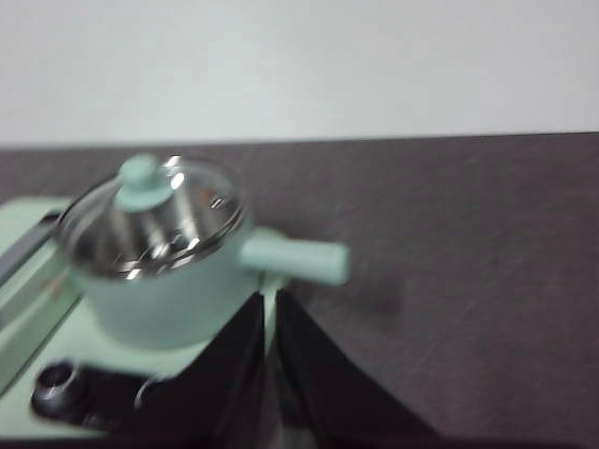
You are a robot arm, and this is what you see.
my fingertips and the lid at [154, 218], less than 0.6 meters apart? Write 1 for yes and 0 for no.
1

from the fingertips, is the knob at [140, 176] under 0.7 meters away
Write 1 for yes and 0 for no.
1

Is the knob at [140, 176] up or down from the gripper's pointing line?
Down.

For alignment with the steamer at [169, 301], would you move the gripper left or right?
Left.

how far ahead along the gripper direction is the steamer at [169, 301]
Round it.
Around 0.20 meters.

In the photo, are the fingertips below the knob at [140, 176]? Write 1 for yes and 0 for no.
1.

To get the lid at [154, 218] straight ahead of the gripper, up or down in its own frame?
Down.

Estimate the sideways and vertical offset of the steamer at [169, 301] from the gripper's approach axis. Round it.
Left by 0.07 meters; down by 0.13 meters.

